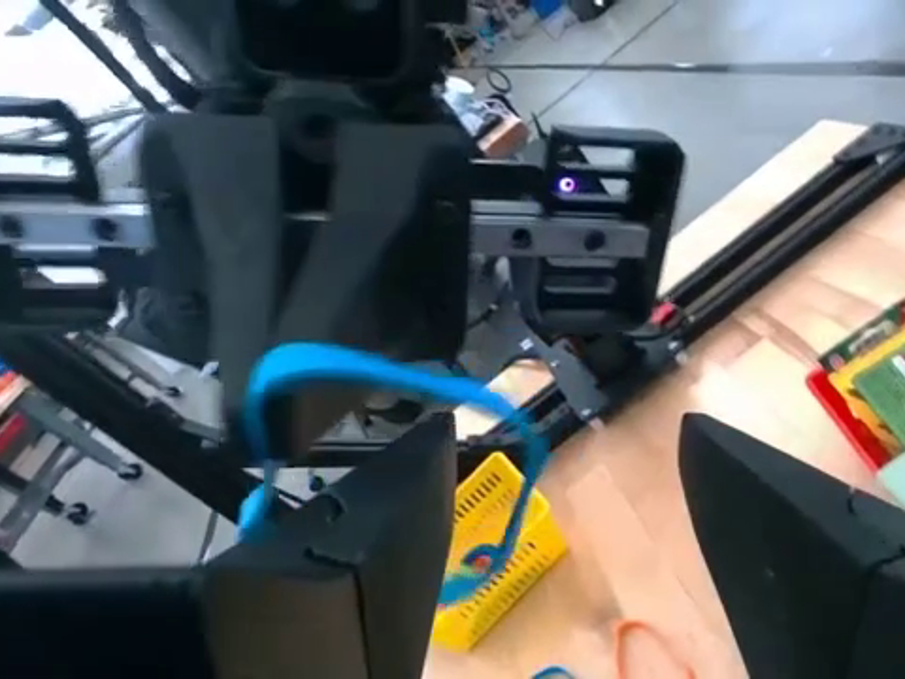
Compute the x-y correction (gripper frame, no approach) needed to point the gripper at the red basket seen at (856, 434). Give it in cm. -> Right 20.2cm, then down 13.7cm
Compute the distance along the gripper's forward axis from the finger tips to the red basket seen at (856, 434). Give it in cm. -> 24.1cm
